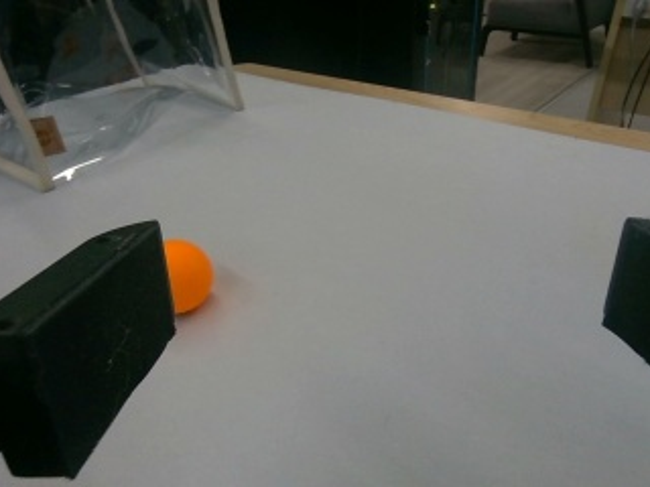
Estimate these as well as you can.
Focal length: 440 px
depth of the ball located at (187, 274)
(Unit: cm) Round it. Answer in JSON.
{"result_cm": 24}
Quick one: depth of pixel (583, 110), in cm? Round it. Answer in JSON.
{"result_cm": 232}
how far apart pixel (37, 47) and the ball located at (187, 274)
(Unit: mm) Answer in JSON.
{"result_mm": 268}
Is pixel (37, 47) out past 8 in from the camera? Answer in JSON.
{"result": true}
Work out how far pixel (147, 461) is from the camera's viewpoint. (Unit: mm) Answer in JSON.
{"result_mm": 181}
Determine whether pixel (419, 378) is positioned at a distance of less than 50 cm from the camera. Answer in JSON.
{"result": true}
